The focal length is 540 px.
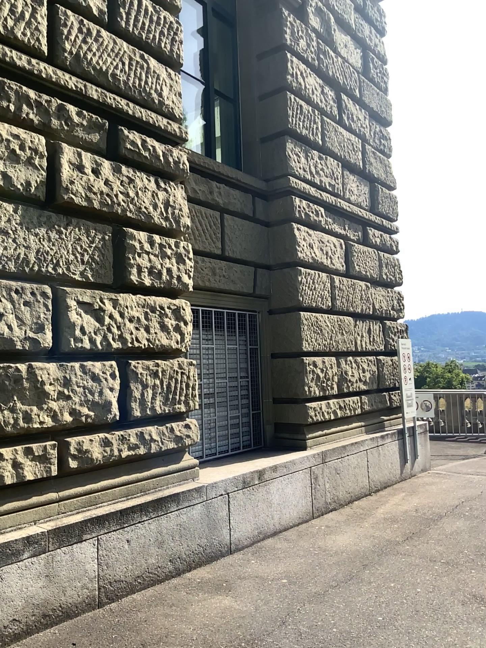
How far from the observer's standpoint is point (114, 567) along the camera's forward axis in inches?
140

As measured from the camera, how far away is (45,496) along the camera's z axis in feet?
11.2

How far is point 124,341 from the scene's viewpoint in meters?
3.99

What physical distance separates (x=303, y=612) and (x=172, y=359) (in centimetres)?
203

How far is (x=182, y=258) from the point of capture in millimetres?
4547

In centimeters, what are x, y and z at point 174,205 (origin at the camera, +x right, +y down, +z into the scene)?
(-57, -95, 456)

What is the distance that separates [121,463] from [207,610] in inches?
44.7

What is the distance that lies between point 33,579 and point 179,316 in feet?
7.03

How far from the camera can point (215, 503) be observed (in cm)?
439

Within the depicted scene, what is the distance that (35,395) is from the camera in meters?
3.41

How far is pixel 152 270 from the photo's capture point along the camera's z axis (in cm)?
427

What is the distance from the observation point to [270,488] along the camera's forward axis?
495cm

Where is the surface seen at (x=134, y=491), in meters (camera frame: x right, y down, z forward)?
(-0.79, 1.27, 3.94)

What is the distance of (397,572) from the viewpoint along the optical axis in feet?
13.1

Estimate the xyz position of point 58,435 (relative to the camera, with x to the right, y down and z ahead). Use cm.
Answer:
(-119, 77, 350)

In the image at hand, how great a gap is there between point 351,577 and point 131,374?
2189 mm

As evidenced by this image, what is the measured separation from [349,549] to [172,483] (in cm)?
162
